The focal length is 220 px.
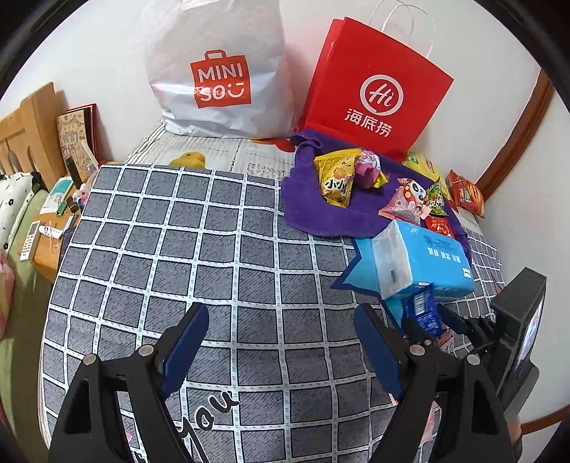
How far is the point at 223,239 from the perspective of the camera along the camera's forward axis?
0.746 feet

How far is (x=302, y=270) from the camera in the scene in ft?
0.759

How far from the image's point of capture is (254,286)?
8.14 inches

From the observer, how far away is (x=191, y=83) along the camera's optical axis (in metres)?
0.247

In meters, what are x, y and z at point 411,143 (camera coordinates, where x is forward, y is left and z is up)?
(0.356, -0.268, 0.215)

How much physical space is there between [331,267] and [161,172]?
9.45 inches

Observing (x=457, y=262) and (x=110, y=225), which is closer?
(x=110, y=225)

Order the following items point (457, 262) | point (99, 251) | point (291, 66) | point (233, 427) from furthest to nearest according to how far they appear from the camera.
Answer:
point (291, 66), point (457, 262), point (99, 251), point (233, 427)

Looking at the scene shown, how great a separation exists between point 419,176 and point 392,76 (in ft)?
0.778

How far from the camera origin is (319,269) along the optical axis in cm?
23.6

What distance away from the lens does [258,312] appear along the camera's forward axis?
195 millimetres

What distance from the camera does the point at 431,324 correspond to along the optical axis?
0.182 metres

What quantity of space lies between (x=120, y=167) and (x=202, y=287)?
203 millimetres

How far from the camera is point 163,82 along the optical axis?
24.0cm

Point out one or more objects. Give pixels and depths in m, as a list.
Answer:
- yellow packet (337, 176): 0.247 m
- orange packet (466, 194): 0.467 m
- red Haidilao bag (371, 89): 0.285 m
- white Miniso bag (217, 71): 0.237 m
- panda packet (406, 201): 0.293 m
- purple cloth (314, 210): 0.240 m

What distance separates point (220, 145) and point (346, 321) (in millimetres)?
321

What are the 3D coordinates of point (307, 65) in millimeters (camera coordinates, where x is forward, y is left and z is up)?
(337, -56, 381)

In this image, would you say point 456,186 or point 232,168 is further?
point 456,186
